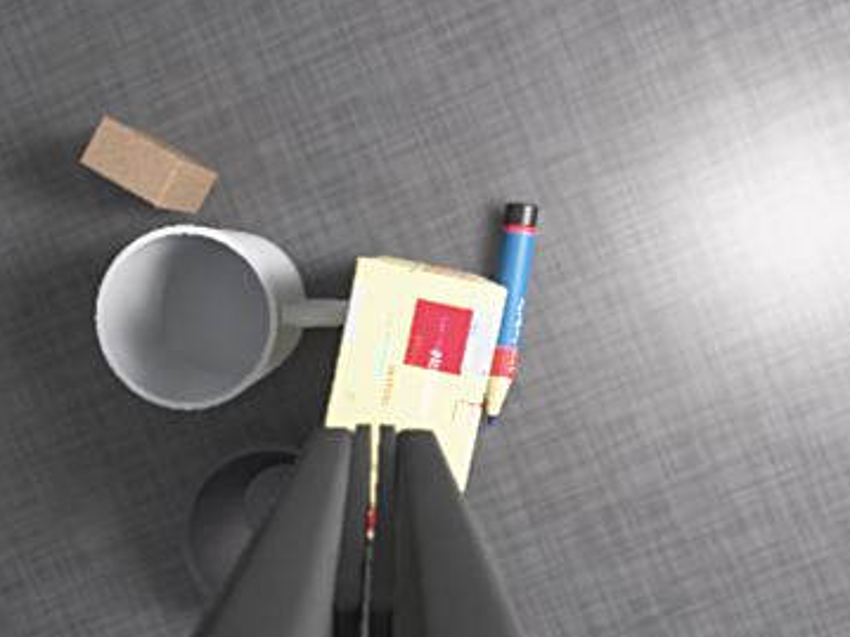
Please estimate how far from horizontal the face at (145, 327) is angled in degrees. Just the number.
90
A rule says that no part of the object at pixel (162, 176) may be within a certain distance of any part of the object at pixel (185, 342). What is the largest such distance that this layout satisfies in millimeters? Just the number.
14
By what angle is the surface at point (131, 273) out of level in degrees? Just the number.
90
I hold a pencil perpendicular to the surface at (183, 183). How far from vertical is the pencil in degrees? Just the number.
89
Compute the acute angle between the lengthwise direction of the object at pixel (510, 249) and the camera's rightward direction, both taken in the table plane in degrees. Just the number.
82
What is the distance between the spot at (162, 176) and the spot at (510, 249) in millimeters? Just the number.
182
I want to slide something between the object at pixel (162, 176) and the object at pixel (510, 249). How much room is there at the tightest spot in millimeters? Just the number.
163
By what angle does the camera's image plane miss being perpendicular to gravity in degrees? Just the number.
5
